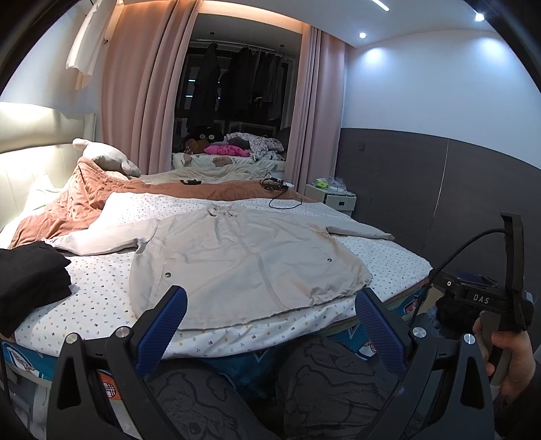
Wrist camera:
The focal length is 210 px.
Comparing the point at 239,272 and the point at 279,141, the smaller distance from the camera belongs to the point at 239,272.
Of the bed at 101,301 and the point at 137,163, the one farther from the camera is the point at 137,163.
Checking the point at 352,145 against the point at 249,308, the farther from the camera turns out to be the point at 352,145.
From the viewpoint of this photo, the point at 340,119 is 206.9 cm away.
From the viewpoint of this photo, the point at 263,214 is 87.8 cm away.
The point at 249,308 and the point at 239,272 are 9.4 cm apart.
